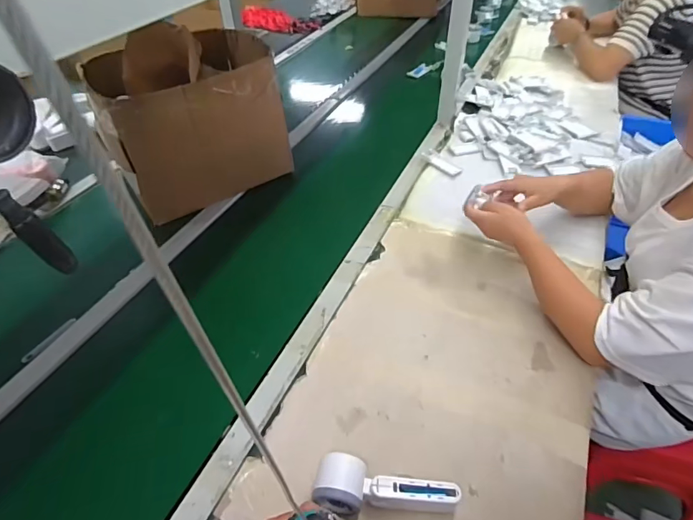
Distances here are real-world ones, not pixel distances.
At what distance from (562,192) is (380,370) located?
487mm

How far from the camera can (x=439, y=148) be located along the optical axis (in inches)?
43.41

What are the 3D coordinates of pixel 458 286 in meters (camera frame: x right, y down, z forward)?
(0.200, 0.047, 0.778)

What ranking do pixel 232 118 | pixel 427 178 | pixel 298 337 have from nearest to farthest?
pixel 298 337
pixel 232 118
pixel 427 178

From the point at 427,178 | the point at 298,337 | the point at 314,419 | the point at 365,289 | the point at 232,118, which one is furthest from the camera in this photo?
the point at 427,178

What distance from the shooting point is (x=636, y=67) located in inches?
56.19

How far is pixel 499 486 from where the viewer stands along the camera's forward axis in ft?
1.78

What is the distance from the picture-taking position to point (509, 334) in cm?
69.6

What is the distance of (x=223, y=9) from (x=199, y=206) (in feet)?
2.31

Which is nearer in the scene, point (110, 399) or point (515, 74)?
point (110, 399)

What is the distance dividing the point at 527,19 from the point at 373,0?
673 mm

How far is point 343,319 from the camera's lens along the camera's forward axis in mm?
729

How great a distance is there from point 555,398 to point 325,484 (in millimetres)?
353

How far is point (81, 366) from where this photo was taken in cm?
70.1

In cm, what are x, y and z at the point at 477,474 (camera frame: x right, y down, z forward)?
(16.7, 27.4, 55.4)

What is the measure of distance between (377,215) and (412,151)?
0.899 ft

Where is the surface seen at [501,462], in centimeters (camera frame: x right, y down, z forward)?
(20.1, 26.2, 56.3)

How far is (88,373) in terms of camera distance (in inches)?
27.92

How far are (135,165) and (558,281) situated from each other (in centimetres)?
77.2

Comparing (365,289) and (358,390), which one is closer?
(358,390)

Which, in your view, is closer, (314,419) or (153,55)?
(314,419)

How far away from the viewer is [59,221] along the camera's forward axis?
3.329 ft

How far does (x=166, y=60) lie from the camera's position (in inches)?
35.08
